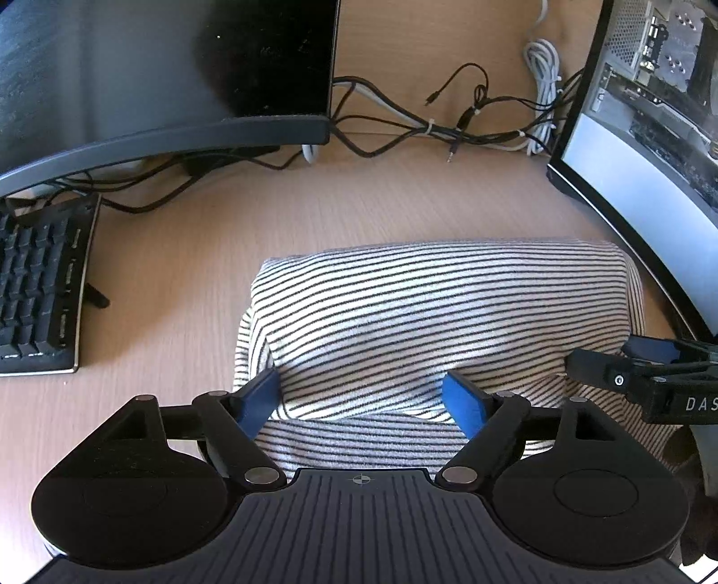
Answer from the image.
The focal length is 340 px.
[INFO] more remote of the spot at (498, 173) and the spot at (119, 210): The spot at (498, 173)
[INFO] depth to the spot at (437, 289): 156 mm
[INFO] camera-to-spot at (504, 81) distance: 353 mm
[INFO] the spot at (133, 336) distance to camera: 173 mm
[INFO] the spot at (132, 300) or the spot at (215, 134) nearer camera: The spot at (215, 134)
